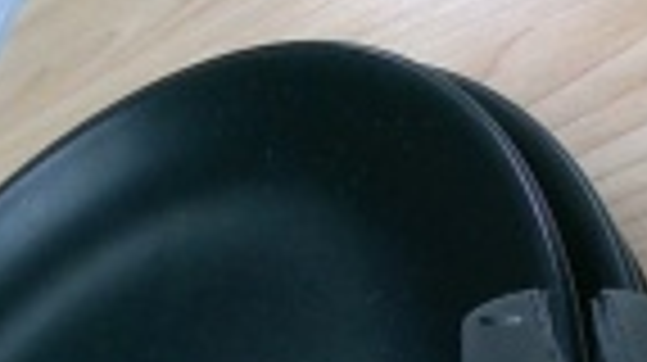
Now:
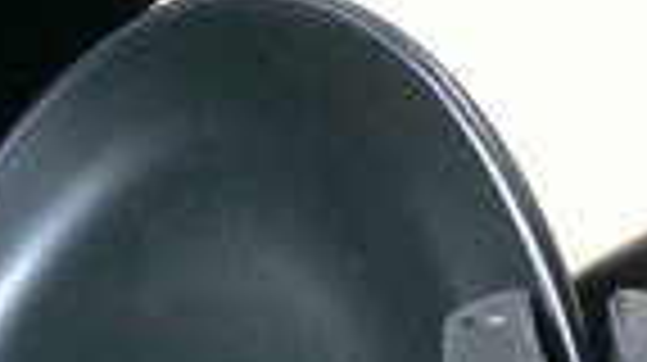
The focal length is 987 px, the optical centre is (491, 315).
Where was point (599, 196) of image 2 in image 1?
hidden
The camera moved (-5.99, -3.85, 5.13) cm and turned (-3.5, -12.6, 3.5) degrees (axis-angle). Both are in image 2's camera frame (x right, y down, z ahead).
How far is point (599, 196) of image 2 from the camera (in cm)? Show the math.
In image 1: hidden, so can't triangulate
Depth ≈ 25.9 cm
